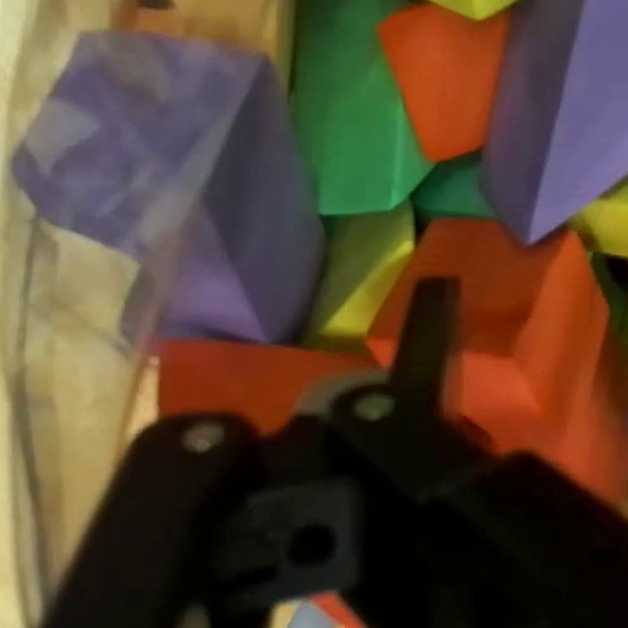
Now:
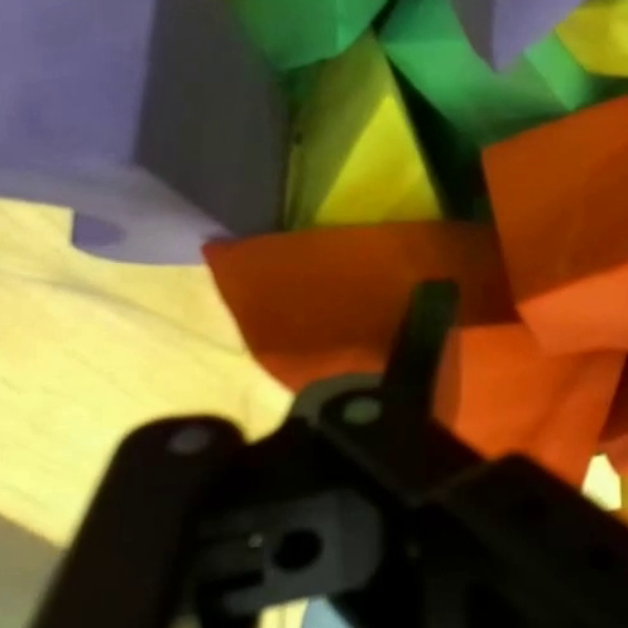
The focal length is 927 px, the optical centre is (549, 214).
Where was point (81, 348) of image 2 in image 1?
hidden
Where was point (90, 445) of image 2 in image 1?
hidden
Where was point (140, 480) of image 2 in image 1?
on the gripper
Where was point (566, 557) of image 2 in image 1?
on the gripper
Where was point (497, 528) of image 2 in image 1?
on the gripper
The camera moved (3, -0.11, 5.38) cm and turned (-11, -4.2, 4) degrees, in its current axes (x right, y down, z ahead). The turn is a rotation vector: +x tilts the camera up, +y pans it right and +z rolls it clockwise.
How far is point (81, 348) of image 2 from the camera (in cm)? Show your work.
In image 1: hidden, so can't triangulate
Estimated depth ≈ 31.0 cm
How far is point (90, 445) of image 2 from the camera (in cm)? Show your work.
In image 1: hidden, so can't triangulate
Estimated depth ≈ 33.4 cm
